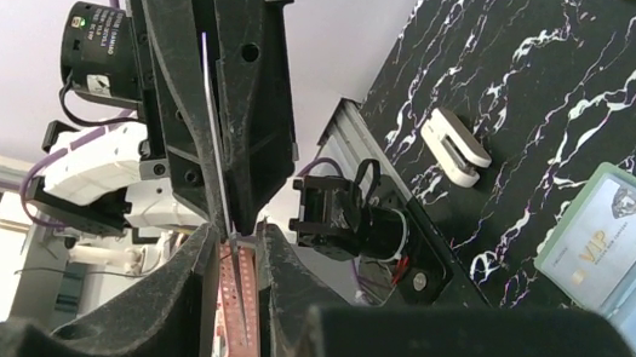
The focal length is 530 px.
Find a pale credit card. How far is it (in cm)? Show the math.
Location: (616, 226)
Endpoints: (574, 219), (631, 264)
Apparent size = sqrt((631 - 574)^2 + (264 - 219)^2) = 73 px
True size ≈ 5.2 cm
Distance from the camera = focal length * true size / apparent size = 530 * 5.2 / 73 = 37.8 cm
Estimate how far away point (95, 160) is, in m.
0.480
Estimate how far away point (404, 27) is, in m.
0.766
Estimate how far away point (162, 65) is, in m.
0.220
